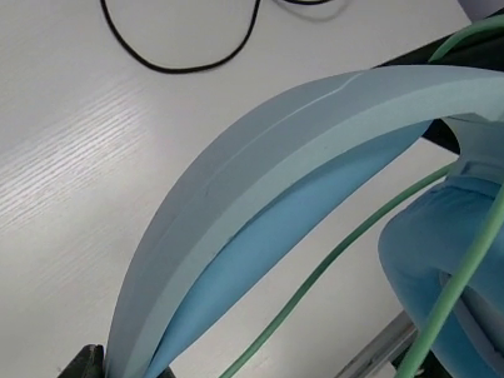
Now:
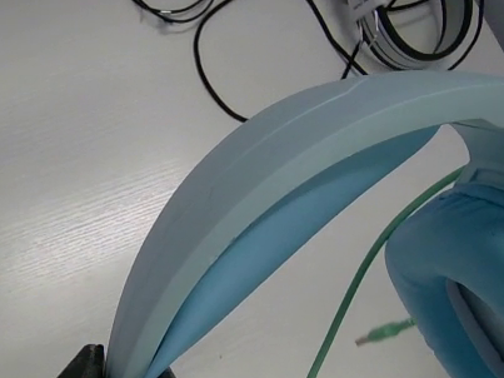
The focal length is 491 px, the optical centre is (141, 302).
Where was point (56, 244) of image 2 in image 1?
[6, 236]
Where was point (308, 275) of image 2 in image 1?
hidden
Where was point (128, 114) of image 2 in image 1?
[48, 89]
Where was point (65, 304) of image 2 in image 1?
[26, 290]
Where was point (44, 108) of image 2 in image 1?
out of view
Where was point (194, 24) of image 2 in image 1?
out of view
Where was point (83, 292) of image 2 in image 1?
[40, 275]
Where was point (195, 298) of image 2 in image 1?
moved
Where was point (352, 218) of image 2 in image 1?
hidden
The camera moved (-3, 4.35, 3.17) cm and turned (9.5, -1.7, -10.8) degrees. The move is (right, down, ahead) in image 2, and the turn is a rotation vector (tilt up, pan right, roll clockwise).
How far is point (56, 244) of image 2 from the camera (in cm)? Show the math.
In image 1: (6, 236)
Lens distortion: small
With the camera's turn undone = (6, 236) rotated by (-9.5, 1.7, 10.8) degrees = (30, 295)
Disparity in y = 295 - 244 = 51 px
Pixels from centre = 295 - 302 = -7 px
Depth = (focal length * move down - pixels from centre * move ahead) / disparity = (491 * 4.35 - (-7) * 3.17) / 51 = (2135.85 - (-22.19)) / 51 = 2158.04 / 51 = 42.3 cm
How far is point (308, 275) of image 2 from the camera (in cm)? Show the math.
In image 1: hidden, so can't triangulate
Depth by eye ~ 48.1 cm
